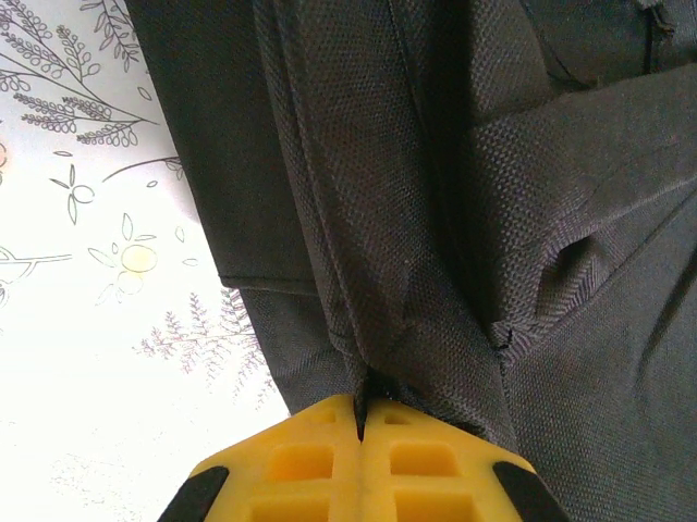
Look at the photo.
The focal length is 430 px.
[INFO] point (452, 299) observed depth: 0.088 meters
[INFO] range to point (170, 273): 0.172 meters
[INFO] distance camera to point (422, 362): 0.081 meters
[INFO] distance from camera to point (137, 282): 0.167 meters
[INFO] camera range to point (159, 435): 0.178 meters
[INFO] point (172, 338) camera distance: 0.176 meters
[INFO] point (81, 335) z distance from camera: 0.159 meters
